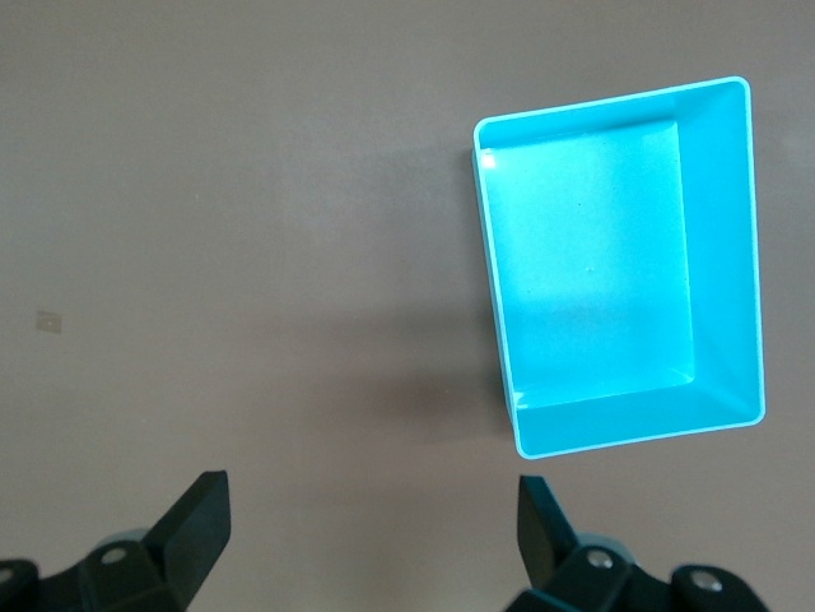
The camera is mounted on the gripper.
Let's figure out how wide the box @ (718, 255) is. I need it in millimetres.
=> It measures about 245 millimetres.
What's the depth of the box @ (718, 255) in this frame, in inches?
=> That's 19.3 inches.
